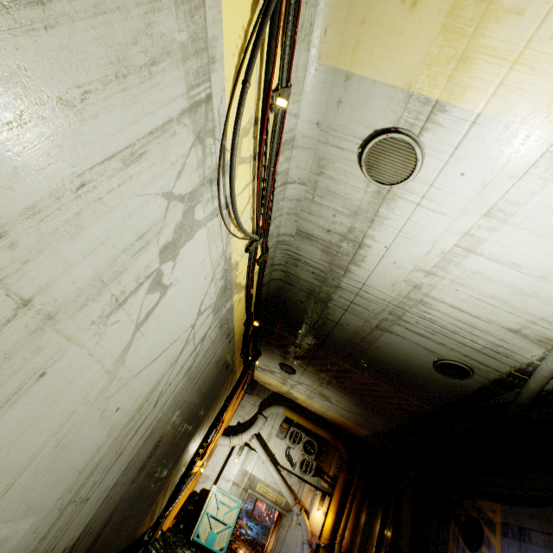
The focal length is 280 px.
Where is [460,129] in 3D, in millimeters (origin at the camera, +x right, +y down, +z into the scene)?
(2158, -1732, 3250)

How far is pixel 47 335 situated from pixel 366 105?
4041 mm

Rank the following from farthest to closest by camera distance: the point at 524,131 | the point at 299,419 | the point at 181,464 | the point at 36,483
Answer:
the point at 299,419 > the point at 181,464 > the point at 524,131 > the point at 36,483

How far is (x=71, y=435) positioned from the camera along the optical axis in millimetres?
2451

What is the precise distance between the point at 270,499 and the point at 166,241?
15.7 metres

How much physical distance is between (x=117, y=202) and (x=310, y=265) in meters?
4.86

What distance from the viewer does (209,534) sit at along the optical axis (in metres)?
11.6

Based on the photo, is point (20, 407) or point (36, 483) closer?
point (20, 407)

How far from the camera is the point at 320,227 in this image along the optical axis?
5.35 m

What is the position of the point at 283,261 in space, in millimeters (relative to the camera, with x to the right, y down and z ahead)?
(175, -361, 6605)

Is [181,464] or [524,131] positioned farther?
[181,464]

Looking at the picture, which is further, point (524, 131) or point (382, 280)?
point (382, 280)

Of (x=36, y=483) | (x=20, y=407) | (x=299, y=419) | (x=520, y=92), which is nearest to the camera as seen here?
(x=20, y=407)

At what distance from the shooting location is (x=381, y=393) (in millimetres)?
9586

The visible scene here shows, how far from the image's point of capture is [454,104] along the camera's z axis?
3107 millimetres

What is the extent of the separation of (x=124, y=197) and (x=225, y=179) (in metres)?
1.33

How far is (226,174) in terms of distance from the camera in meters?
2.95

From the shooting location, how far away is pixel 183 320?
3582mm

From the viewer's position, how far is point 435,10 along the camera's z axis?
8.76 feet

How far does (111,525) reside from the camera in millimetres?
4477

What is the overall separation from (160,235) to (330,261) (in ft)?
13.6

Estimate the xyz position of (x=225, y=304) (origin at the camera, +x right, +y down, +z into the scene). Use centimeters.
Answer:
(-90, 50, 494)

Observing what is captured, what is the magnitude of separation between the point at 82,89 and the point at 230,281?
3.41 meters
